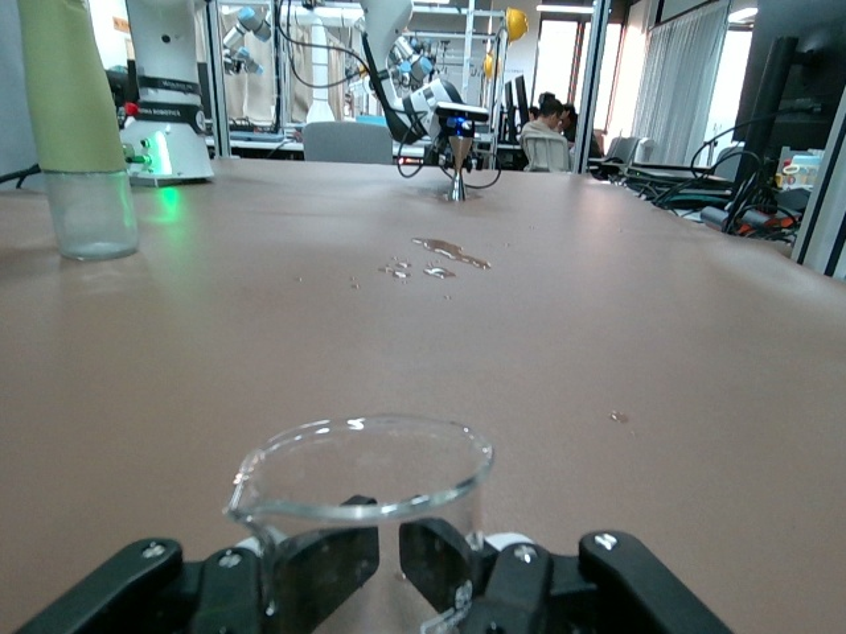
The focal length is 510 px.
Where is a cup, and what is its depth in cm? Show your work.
Location: (360, 509)
Edge pixels: (243, 525), (480, 525)
Size in the image = 480 - 243 = 237 px
True size ≈ 5.1 cm
Depth = focal length × true size / size in the image = 510 × 5.1 / 237 = 11.0 cm
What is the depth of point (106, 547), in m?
0.181
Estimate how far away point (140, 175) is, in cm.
97.8
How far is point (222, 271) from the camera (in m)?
0.496
